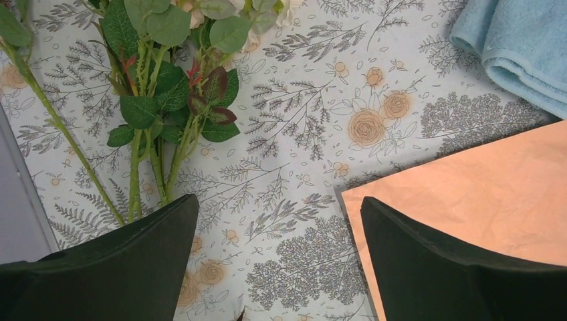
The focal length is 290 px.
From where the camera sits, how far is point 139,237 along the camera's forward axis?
0.293ft

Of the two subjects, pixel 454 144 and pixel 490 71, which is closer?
pixel 490 71

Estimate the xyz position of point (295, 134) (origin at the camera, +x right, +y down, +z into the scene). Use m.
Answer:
(0.012, -0.032, 0.316)

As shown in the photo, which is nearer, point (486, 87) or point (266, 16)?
point (266, 16)

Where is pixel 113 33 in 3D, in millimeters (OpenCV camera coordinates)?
(-147, -111, 244)

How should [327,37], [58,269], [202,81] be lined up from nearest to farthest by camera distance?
[58,269], [202,81], [327,37]

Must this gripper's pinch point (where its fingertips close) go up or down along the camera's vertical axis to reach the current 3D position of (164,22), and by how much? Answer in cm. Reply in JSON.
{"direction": "up", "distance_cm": 13.4}

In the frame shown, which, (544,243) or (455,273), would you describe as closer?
(455,273)

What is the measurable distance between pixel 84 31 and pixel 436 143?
15.95 inches

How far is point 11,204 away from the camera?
1.072ft

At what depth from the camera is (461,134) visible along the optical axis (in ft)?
1.028

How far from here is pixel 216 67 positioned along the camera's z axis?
0.927 ft

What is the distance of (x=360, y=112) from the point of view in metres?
0.313

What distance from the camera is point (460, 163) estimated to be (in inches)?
12.09

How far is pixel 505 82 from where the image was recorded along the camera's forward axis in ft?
0.939

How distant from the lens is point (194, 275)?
0.331 metres

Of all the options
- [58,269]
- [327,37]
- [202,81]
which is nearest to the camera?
[58,269]

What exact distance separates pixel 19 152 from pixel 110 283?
0.361 m

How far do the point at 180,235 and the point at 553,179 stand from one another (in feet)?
1.262

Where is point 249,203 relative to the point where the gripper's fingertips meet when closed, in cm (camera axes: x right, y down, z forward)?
(-3.7, 2.6, 17.4)

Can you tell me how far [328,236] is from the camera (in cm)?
32.4

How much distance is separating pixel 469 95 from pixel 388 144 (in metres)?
0.102

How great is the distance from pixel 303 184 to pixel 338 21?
179mm

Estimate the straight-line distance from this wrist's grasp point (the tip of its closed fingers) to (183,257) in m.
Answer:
0.053

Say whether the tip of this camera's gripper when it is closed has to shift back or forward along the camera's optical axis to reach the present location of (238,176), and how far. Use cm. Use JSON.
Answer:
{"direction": "forward", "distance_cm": 17.2}

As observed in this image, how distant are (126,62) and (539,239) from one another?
46.4 cm

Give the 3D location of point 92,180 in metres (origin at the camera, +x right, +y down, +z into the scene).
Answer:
(-0.215, 0.019, 0.318)
